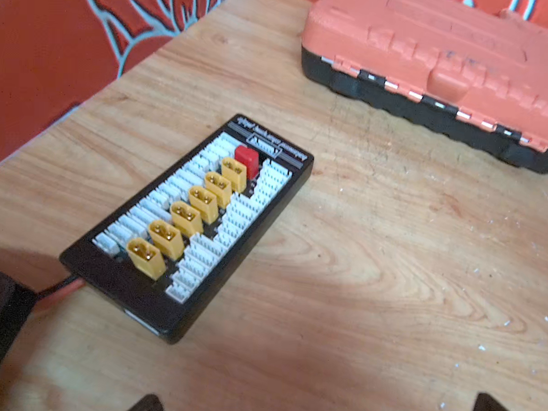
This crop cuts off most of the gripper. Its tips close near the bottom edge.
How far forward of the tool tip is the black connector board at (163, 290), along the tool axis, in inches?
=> 2.4 inches
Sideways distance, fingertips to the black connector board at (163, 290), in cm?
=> left by 7.6 centimetres
